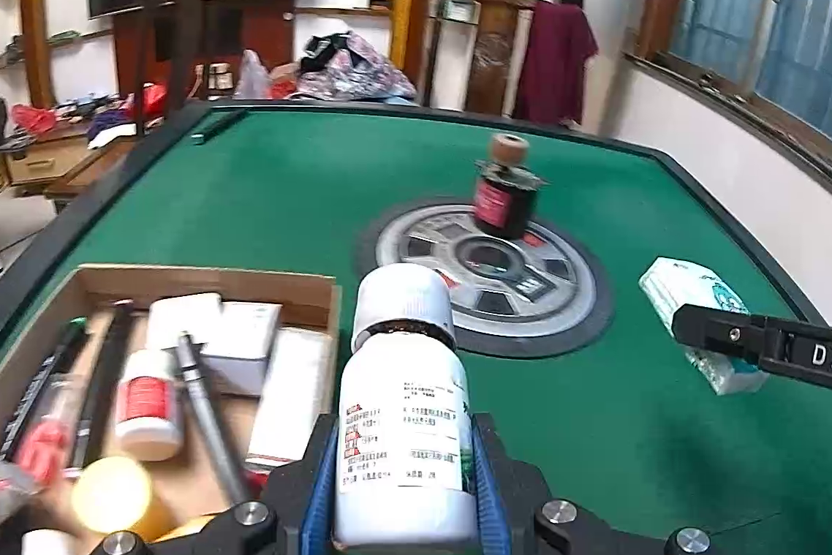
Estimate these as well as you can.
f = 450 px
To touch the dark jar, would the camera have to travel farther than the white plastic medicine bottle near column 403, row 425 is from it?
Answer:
yes
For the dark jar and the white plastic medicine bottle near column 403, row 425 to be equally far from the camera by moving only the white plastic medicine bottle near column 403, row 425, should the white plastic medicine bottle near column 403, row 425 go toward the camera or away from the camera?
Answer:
away from the camera
